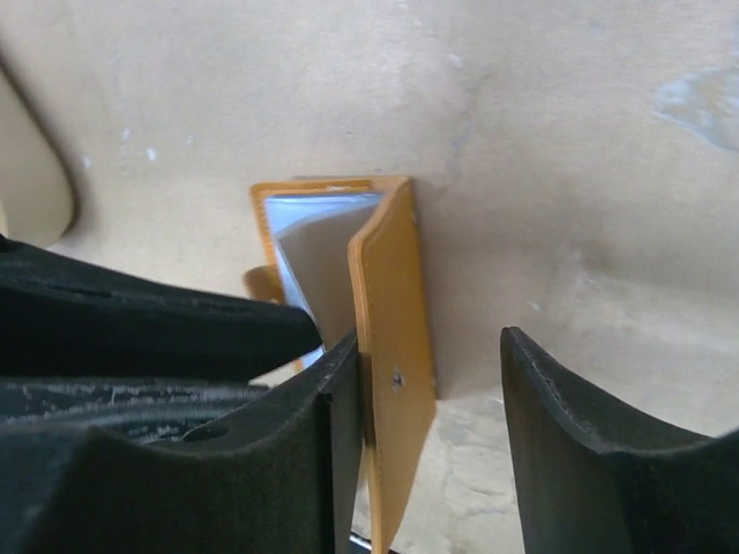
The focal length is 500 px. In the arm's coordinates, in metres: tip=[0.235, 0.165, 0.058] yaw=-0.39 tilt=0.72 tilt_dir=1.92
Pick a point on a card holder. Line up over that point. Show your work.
Card holder: at (337, 224)
Spot straight below the gripper: (501, 284)
Error right in the picture ≈ -0.062 m
Error up in the picture ≈ 0.019 m
Picture right, in the arm's axes = (cos(yaw), sin(yaw)) = (cos(-0.39), sin(-0.39)) = (0.925, -0.380)
Picture up, in the arm's axes = (-sin(yaw), cos(yaw)) = (0.380, 0.925)
Move = error right × picture right + error up × picture up = -0.062 × (0.925, -0.380) + 0.019 × (0.380, 0.925) = (-0.050, 0.041) m
Goal = tip + move = (0.235, 0.165) + (-0.050, 0.041) = (0.185, 0.206) m
Length of the move = √((-0.050)² + 0.041²) = 0.065 m
Lined up before moving (within 0.02 m)? 0.065 ≥ 0.02, so no
